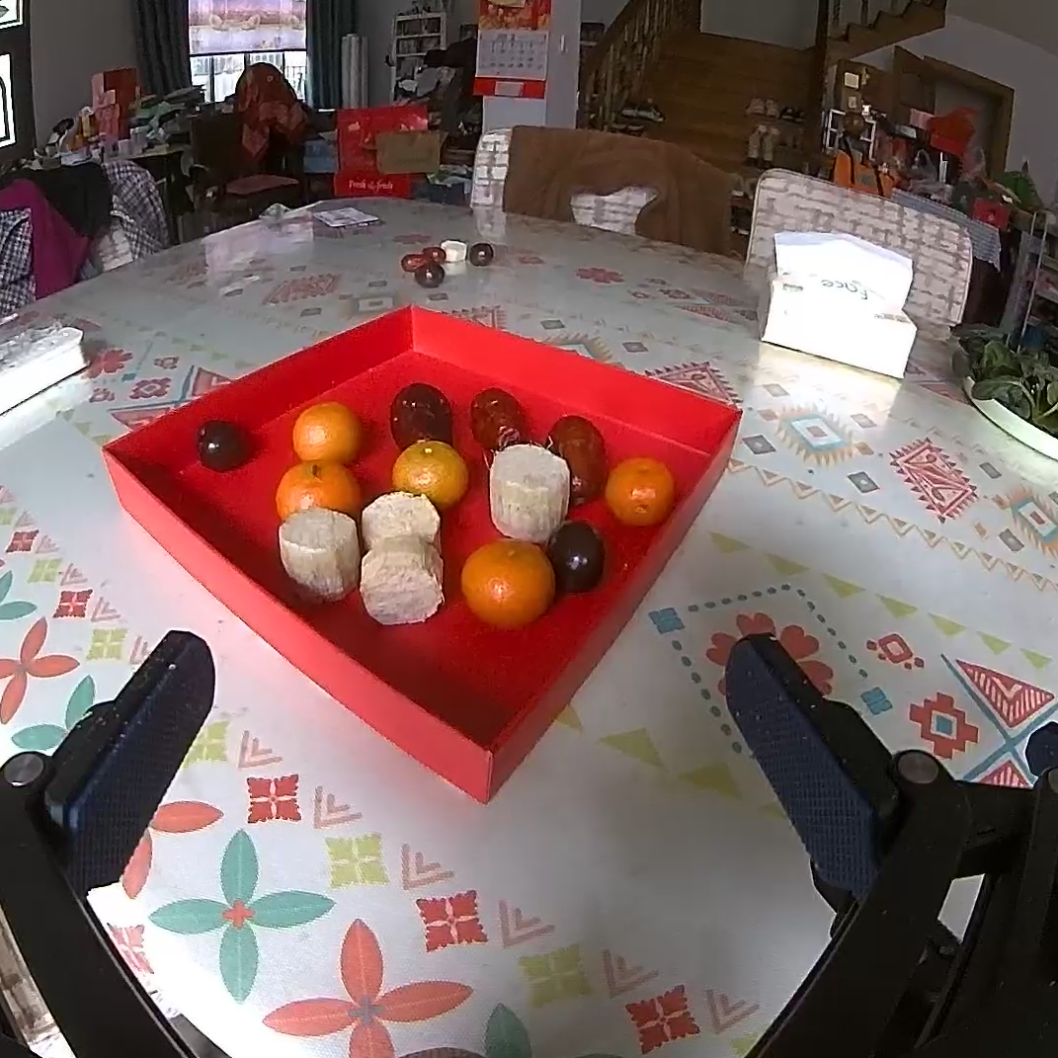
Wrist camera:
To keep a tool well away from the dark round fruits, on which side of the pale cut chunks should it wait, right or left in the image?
left
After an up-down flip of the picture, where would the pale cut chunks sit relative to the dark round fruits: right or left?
left
